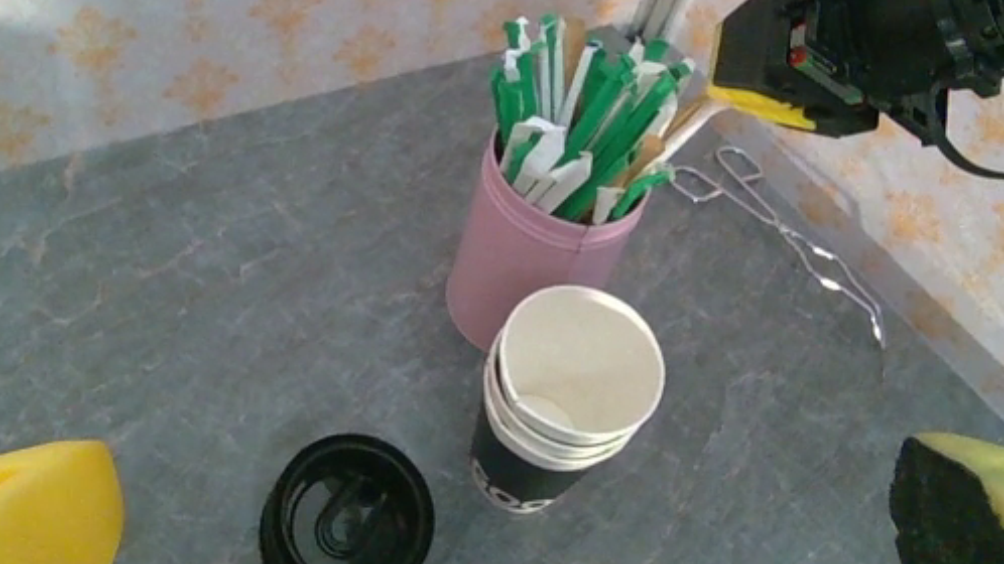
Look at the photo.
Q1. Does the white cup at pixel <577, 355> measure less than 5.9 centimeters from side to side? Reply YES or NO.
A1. NO

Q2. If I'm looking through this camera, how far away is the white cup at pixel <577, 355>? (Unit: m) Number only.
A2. 0.452

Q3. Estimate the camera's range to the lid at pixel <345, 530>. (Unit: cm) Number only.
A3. 43.4

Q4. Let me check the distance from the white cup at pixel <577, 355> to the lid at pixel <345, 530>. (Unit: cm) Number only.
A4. 16.0

